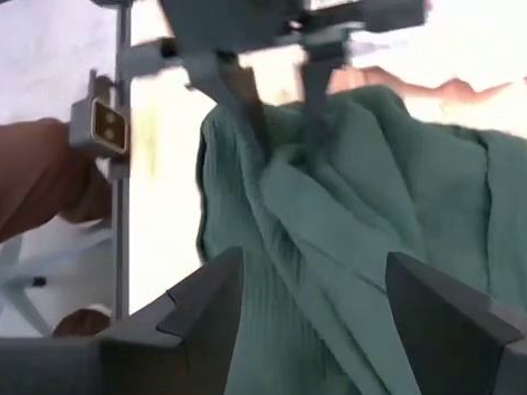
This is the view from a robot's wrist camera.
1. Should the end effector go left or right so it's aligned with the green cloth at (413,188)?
Right.
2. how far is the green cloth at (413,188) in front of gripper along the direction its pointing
14.4 cm.
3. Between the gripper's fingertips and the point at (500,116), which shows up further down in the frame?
The gripper's fingertips.
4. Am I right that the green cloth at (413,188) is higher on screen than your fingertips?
Yes.
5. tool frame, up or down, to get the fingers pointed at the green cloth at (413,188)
Down.
